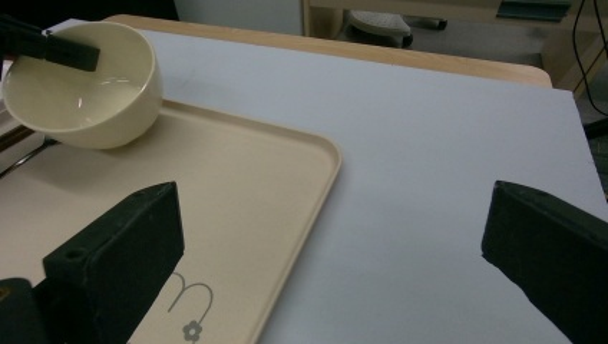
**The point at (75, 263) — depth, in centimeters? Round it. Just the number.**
6

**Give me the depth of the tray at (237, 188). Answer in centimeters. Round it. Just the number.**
26

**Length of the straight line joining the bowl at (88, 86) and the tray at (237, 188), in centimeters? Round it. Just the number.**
21

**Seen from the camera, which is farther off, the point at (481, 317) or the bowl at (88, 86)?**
bowl at (88, 86)

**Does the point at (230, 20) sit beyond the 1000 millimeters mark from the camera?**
yes

